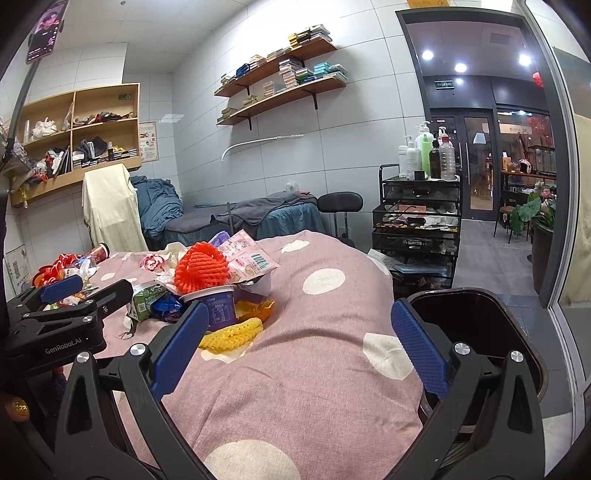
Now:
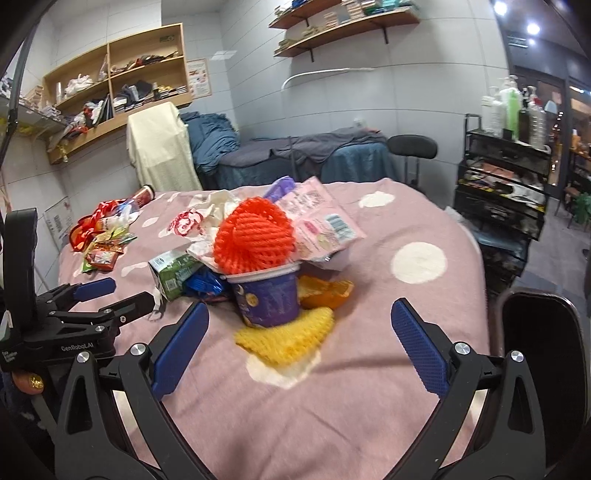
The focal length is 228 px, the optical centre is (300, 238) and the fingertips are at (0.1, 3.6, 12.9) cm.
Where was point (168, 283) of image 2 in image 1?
[140, 306]
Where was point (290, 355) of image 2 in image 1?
[230, 340]
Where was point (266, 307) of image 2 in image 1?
[213, 316]
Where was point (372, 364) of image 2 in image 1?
[286, 339]
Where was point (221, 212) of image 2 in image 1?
[176, 258]
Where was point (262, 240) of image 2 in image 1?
[207, 269]
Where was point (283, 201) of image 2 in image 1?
[221, 247]
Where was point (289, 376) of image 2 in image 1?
[231, 356]
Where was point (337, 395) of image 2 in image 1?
[263, 357]
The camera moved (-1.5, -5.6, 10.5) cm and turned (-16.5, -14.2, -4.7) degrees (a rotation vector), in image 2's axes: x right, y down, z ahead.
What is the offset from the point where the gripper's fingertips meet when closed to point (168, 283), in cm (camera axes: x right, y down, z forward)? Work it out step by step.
In image 1: (140, 306)
Lens distortion: too large to triangulate
Estimated depth ~ 23.1 cm
Right of the camera ~ -15.3 cm
Down from the camera ~ 5.2 cm
Offset = (right, down, depth) - fingertips = (-15.3, 5.2, 23.1) - (0.1, 3.6, 12.9) = (-15.4, 1.6, 10.2) cm
Between the fingers? no
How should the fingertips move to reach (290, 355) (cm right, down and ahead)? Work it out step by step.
In image 1: (230, 340)
Lens distortion: significant, but it mostly cancels in the depth
Corrected for the turn = (230, 340) rotated by (16.5, 14.2, 4.7) degrees = (287, 263)
Shift in y = 263 - 355 = -92 px
Pixels from centre = 263 - 238 = 25 px
Depth = (focal length * move down - pixels from centre * move ahead) / shift = (228 * (-5.6) - 25 * 10.5) / (-92) = (-1276.8 - 262.5) / (-92) = -1539.3 / (-92) = 16.7 cm
Right of the camera ~ -0.8 cm
Down from the camera ~ 9.5 cm
Offset = (right, down, depth) - fingertips = (-0.8, 9.5, 16.7) - (0.1, 3.6, 12.9) = (-0.9, 5.9, 3.8) cm
Between the fingers? no
